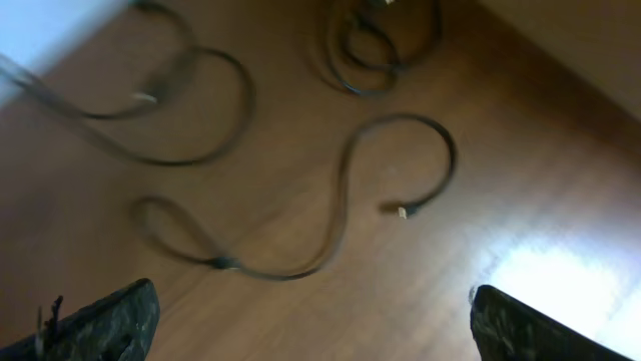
For this image, determine the depth of the surface at (180,278). Answer in inches. Roughly is fine.
Answer:
The surface at (180,278) sits about 16 inches away.
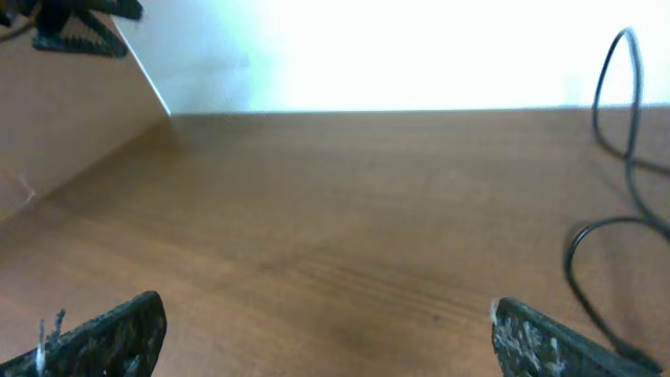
For this image, determine the depth of the surface at (67,112). Answer in inches. Roughly is fine.
Answer:
The surface at (67,112) sits about 33 inches away.
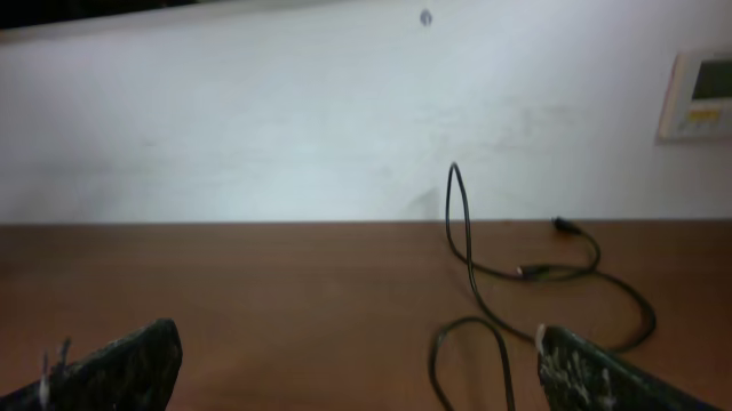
For this image, determine the depth of the surface at (498,24). Answer in inches. Roughly is fine.
Answer:
The surface at (498,24) sits about 21 inches away.
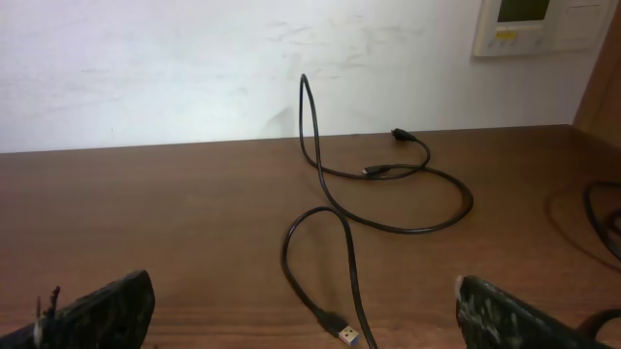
For this image, determine the depth of the surface at (176,119). Answer in inches. Roughly is fine.
Answer:
The surface at (176,119) sits about 24 inches away.
